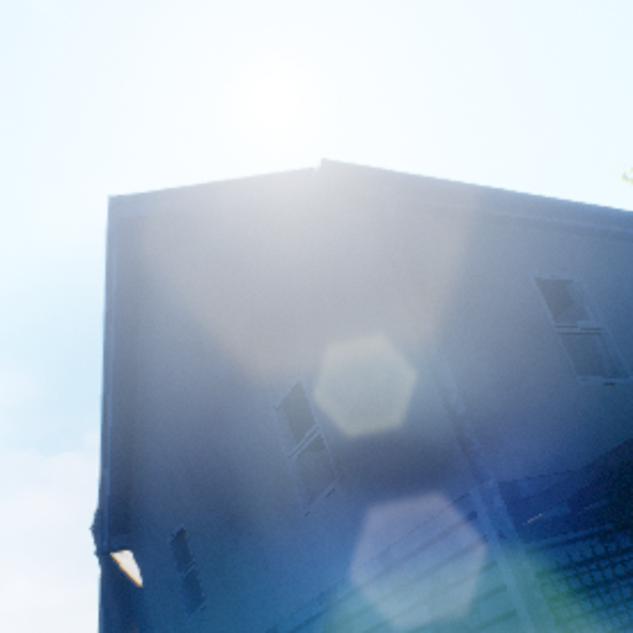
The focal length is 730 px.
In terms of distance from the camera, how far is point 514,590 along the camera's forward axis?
6023mm

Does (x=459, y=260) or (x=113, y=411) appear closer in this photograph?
(x=459, y=260)

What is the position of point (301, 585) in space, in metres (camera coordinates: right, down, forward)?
(-0.22, 3.55, 9.24)

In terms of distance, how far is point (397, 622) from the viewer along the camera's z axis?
24.5 ft

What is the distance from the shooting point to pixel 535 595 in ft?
19.4

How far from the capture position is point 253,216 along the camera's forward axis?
1033 centimetres

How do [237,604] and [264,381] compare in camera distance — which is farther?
[237,604]

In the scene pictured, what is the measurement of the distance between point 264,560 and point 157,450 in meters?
4.36

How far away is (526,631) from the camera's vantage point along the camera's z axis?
232 inches

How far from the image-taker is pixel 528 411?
293 inches

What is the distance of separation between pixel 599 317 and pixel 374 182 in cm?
344

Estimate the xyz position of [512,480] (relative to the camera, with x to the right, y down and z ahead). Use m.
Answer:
(1.88, 1.58, 6.76)

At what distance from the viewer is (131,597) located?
26.9m

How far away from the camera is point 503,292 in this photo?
8440 millimetres

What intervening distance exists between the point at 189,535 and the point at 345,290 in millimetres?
6316

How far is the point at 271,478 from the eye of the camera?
9928 millimetres

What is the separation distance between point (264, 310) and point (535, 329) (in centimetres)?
363

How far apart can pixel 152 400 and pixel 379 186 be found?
7591 millimetres

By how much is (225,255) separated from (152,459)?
16.2ft

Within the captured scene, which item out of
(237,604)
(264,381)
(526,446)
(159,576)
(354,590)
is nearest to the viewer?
(526,446)

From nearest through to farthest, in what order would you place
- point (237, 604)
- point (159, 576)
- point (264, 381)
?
1. point (264, 381)
2. point (237, 604)
3. point (159, 576)

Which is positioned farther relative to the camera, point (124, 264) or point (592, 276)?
point (124, 264)

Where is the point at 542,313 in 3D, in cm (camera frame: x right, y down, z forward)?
(265, -1, 857)
